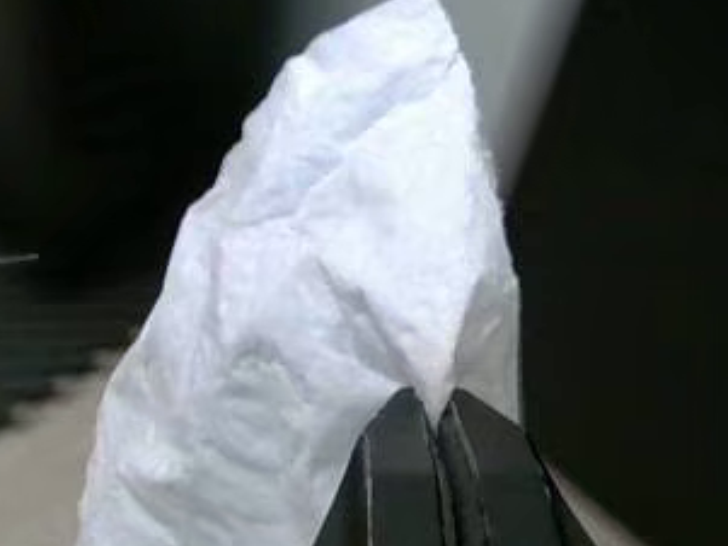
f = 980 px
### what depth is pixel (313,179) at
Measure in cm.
13.6 centimeters

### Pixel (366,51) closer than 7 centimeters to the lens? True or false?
False

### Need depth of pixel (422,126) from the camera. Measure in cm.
12.8 centimeters

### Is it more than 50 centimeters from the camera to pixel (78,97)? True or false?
True

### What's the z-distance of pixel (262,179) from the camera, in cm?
14.1 centimeters

